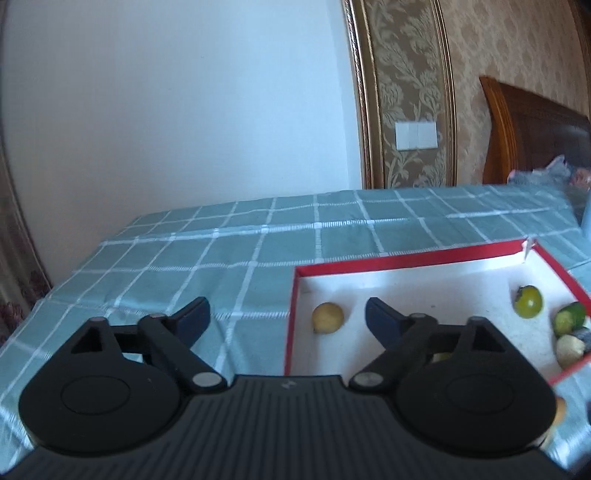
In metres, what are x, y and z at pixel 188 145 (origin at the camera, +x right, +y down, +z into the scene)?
(-0.295, -0.261, 0.755)

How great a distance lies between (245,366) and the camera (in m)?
0.220

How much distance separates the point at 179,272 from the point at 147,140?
54.9 centimetres

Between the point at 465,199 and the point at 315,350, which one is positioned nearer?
the point at 315,350

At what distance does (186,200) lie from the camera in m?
0.816

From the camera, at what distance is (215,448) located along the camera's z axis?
0.038 meters

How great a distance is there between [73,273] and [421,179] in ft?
3.316

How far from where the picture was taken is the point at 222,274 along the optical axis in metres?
0.362

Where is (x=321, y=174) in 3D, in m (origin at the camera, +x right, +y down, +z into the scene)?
(0.107, -0.190, 0.867)

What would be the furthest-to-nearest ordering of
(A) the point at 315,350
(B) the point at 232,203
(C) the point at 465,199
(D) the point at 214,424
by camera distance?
1. (B) the point at 232,203
2. (C) the point at 465,199
3. (A) the point at 315,350
4. (D) the point at 214,424

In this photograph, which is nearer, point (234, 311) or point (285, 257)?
point (234, 311)

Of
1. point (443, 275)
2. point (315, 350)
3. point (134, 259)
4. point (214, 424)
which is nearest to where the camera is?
point (214, 424)

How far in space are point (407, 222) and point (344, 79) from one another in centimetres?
53.7

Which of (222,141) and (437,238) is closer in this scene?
(437,238)

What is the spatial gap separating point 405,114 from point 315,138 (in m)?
0.306

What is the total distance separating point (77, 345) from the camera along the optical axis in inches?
2.65

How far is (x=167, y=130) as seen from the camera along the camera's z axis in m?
0.724

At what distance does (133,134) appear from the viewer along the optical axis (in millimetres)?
704

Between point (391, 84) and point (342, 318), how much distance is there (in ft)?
2.491

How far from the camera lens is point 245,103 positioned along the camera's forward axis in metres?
0.741

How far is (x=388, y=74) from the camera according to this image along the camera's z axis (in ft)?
2.286

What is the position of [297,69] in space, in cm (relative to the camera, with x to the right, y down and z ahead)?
(2.7, -49.2, 72.7)

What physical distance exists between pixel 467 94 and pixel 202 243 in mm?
1092
